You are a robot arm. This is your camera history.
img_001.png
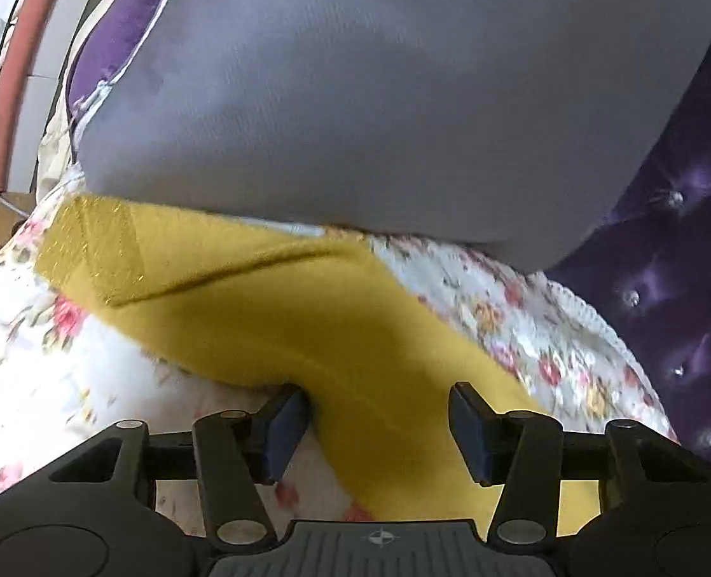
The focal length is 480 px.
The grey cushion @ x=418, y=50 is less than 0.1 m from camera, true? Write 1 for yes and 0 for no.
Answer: 0
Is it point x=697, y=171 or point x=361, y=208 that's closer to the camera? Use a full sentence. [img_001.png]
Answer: Of point x=697, y=171 and point x=361, y=208, the one in front from the camera's view is point x=361, y=208.
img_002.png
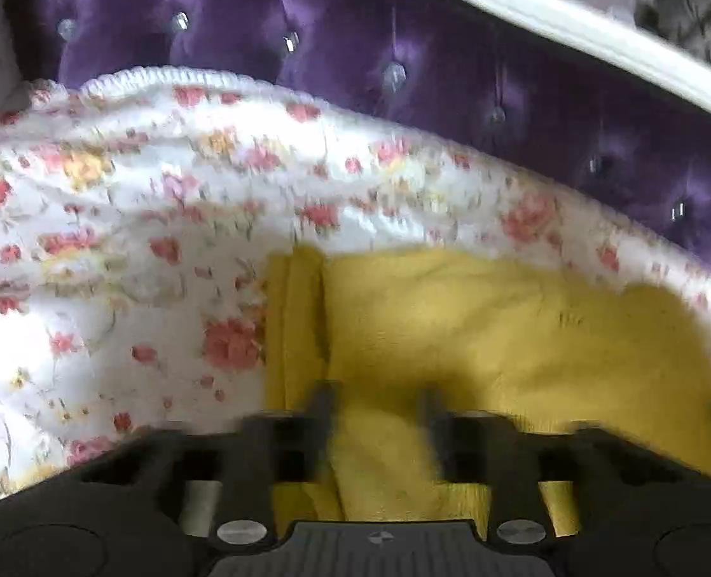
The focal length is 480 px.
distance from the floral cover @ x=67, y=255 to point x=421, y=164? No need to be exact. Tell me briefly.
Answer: Straight-line distance, the floral cover @ x=67, y=255 to point x=421, y=164: 0.23 m.
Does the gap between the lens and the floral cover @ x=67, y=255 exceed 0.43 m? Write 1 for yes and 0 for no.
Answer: 0
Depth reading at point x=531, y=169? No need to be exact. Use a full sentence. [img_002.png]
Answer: Point x=531, y=169 has a depth from the camera of 0.38 m.
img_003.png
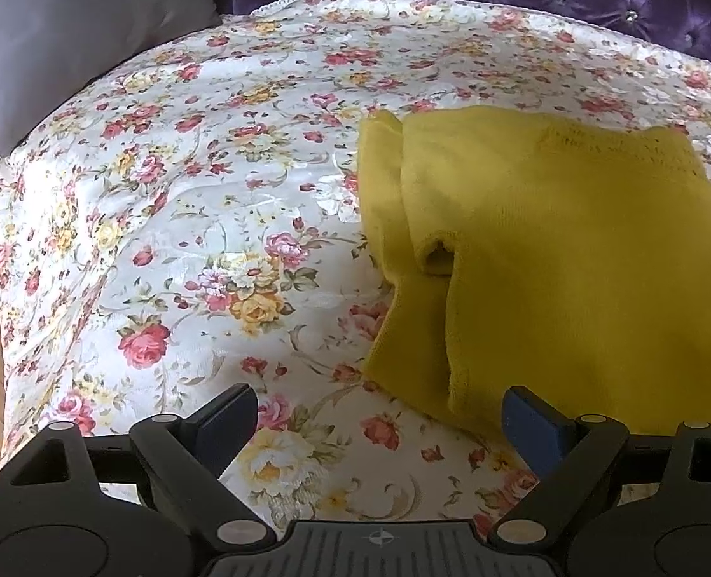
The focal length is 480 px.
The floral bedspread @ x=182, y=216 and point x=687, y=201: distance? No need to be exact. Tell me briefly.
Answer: Straight-line distance, the floral bedspread @ x=182, y=216 to point x=687, y=201: 0.30 m.
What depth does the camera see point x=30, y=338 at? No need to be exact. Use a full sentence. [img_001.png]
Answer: Point x=30, y=338 appears at a camera distance of 0.14 m.
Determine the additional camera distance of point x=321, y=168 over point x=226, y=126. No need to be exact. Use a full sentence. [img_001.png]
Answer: Seen from the camera, point x=321, y=168 lies further off than point x=226, y=126 by about 0.03 m.
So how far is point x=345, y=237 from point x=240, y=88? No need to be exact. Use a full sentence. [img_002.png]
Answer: The distance of point x=345, y=237 from point x=240, y=88 is about 0.16 m.
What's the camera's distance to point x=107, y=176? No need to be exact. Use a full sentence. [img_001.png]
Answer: The z-distance from the camera to point x=107, y=176 is 0.15 m.
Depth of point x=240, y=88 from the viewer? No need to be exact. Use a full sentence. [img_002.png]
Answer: The camera sees point x=240, y=88 at a depth of 0.33 m.
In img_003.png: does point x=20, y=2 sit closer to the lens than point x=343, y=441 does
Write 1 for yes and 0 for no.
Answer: 0
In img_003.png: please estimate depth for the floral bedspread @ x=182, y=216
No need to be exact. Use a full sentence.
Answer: The floral bedspread @ x=182, y=216 has a depth from the camera of 0.26 m.
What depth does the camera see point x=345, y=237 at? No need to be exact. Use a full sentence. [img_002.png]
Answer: Measured from the camera, point x=345, y=237 is 0.26 m away.
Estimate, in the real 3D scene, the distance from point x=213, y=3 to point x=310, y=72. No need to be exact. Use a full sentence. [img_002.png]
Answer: The 3D distance between point x=213, y=3 and point x=310, y=72 comes to 0.10 m.
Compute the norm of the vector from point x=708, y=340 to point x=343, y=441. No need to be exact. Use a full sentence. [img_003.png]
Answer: From point x=708, y=340 to point x=343, y=441 it is 0.19 m.
